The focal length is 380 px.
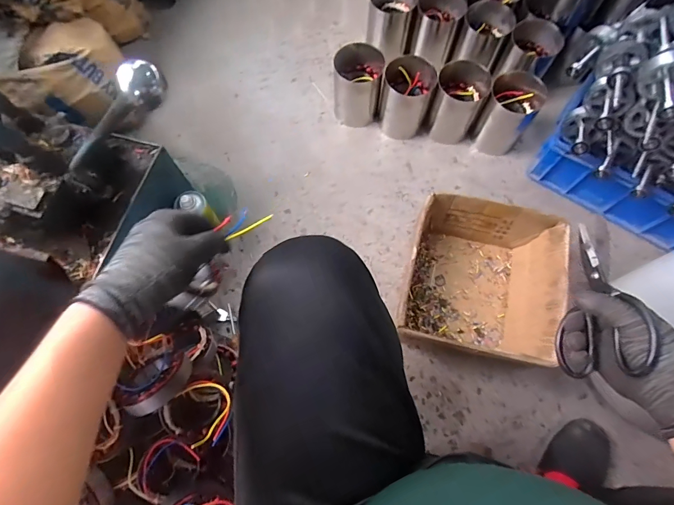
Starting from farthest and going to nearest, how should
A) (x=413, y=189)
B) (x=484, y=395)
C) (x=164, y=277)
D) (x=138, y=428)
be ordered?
(x=413, y=189)
(x=484, y=395)
(x=138, y=428)
(x=164, y=277)

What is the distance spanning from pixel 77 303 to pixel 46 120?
44.3cm

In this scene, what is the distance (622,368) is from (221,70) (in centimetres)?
109.7

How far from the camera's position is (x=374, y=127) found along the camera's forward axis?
100.1 cm

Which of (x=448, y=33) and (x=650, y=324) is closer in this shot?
(x=650, y=324)

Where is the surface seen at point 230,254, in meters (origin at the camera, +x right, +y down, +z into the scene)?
(-0.248, 0.004, 0.892)

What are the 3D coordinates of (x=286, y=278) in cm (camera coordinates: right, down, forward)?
(-4.9, 2.5, 37.4)

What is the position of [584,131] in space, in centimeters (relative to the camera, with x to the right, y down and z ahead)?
(50.3, -24.8, 78.8)

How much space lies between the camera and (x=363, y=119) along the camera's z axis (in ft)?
3.321

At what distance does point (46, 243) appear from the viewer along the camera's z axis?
612mm

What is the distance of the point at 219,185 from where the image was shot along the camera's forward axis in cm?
96.1

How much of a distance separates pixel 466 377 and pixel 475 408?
6.2 cm

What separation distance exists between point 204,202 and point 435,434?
0.659 metres

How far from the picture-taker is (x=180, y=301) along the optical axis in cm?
52.2

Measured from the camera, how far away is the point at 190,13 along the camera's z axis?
118.7cm

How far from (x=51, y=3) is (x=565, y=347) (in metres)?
1.193

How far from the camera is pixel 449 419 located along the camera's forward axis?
784mm

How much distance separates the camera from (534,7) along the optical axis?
1020 mm

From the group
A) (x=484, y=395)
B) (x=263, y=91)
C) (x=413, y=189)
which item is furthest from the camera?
(x=263, y=91)

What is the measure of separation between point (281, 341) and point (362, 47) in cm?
82.0

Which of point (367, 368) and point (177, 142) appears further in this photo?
point (177, 142)

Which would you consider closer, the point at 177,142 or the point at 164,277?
the point at 164,277

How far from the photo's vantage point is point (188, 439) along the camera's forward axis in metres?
0.649
